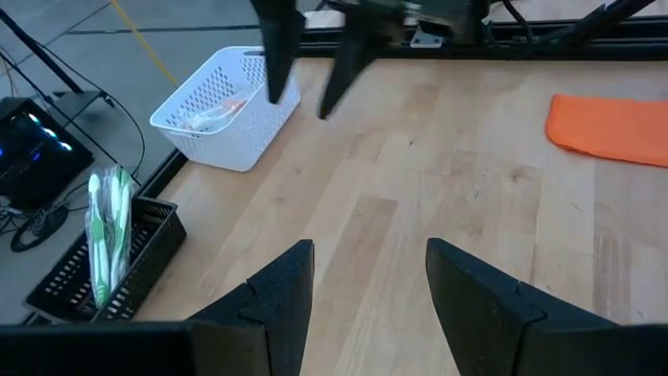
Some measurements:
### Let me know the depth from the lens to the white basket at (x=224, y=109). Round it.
about 52 centimeters

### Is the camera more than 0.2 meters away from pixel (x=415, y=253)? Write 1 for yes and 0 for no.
1

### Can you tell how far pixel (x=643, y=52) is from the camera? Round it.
about 42 centimeters

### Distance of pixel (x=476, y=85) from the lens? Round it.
about 48 centimeters

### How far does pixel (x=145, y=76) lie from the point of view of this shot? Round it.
about 277 centimeters

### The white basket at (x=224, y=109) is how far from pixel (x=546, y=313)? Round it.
about 52 centimeters

